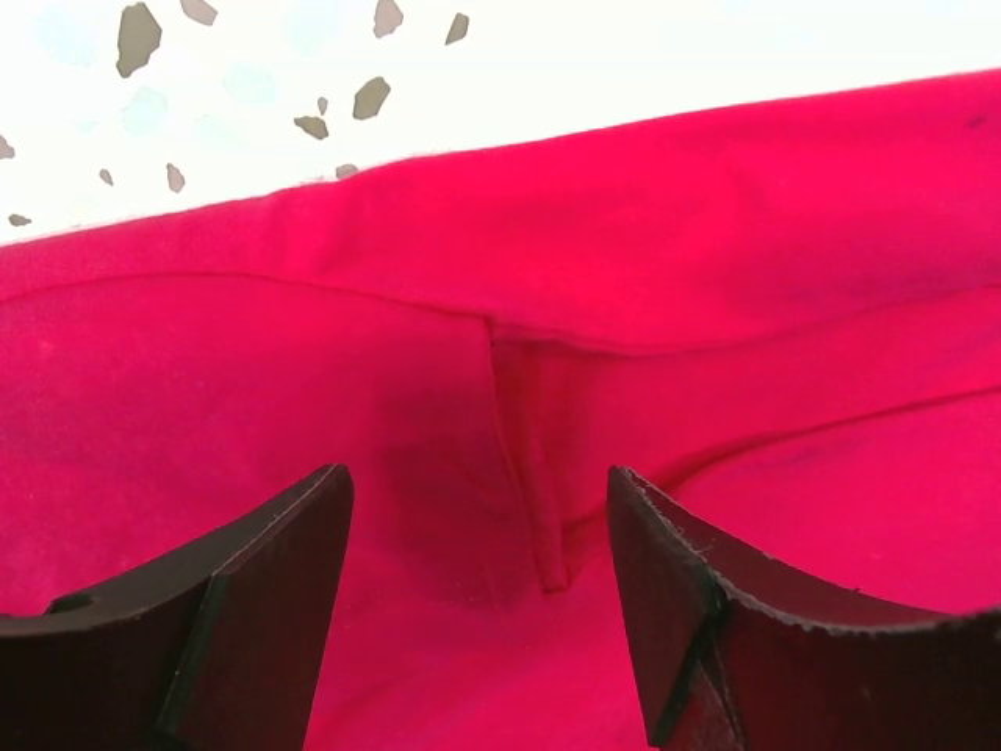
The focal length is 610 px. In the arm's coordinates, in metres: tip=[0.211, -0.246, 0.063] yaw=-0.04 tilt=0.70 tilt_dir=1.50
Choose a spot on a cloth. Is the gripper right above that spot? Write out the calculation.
Cloth: pixel (721, 304)
Spot straight below the gripper: (478, 456)
Offset right in the picture ~ 0.075 m
Offset up in the picture ~ 0.042 m
Picture right, in the arm's axes = (cos(yaw), sin(yaw)) = (cos(-0.04), sin(-0.04)) = (0.999, -0.040)
Picture up, in the arm's axes = (-sin(yaw), cos(yaw)) = (0.040, 0.999)
Move = offset right * picture right + offset up * picture up = 0.075 * (0.999, -0.040) + 0.042 * (0.040, 0.999) = (0.077, 0.039) m
Goal = tip + move = (0.211, -0.246) + (0.077, 0.039) = (0.288, -0.207) m
Length of the move = sqrt(0.077**2 + 0.039**2) = 0.086 m
Lined up (within 0.02 m)? 0.086 >= 0.02, so no
